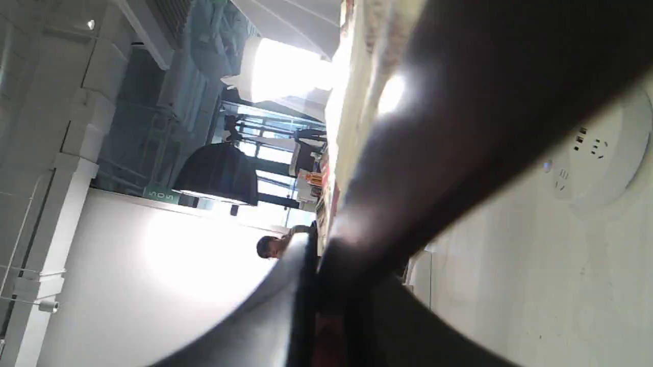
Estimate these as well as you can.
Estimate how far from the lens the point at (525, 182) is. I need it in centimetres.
Close to 65.1 cm.
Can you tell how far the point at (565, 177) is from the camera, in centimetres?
It's roughly 50.2 cm from the lens.
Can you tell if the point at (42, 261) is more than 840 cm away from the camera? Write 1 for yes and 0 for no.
0
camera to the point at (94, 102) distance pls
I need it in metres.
3.756 m or so.
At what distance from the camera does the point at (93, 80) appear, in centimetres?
The depth is 378.4 cm.
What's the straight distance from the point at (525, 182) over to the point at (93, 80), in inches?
The distance is about 152.9 in.
